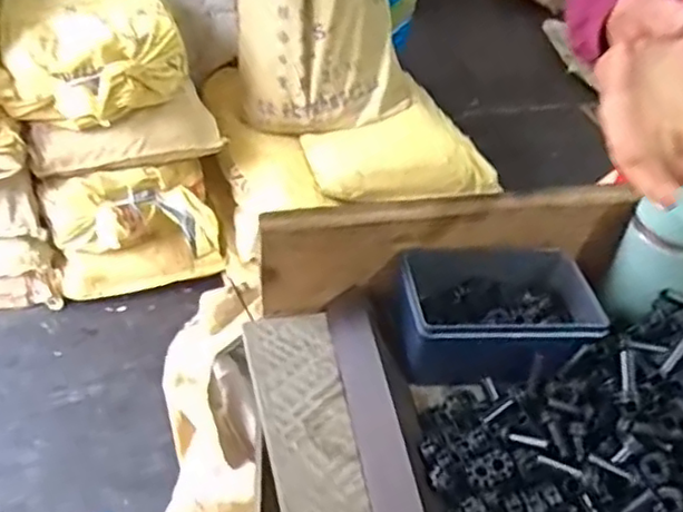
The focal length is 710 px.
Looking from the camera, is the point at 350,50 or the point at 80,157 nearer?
the point at 80,157

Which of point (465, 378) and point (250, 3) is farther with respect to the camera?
point (250, 3)

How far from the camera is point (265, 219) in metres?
0.549

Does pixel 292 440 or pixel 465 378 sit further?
pixel 465 378

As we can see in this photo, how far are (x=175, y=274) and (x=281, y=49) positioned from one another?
0.623 metres

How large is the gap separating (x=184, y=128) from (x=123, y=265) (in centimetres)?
37.8

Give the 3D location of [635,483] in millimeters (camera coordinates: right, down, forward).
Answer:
(186, 145, 462)

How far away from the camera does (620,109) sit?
448mm

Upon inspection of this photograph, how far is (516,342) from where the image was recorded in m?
0.544

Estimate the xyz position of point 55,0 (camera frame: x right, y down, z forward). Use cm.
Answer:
(-68.0, -60.8, 165.3)

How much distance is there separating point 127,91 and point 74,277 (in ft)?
1.830

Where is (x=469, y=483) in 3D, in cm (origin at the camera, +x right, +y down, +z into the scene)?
(8.2, 14.6, 46.2)

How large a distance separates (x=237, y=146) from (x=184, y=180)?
0.248 meters

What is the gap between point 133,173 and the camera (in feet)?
5.536

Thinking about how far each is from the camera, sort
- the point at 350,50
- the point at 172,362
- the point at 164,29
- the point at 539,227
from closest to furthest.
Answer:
the point at 539,227 → the point at 172,362 → the point at 164,29 → the point at 350,50

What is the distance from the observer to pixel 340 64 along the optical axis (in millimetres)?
1817

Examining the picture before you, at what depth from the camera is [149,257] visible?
176.8cm

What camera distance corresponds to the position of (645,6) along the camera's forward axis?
0.445m

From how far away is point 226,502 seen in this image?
2.998ft

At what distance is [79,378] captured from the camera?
1.600 m

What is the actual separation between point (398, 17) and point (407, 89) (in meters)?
0.831

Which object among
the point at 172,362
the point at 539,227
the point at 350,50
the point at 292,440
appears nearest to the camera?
the point at 292,440

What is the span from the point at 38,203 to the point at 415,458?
4.658 ft
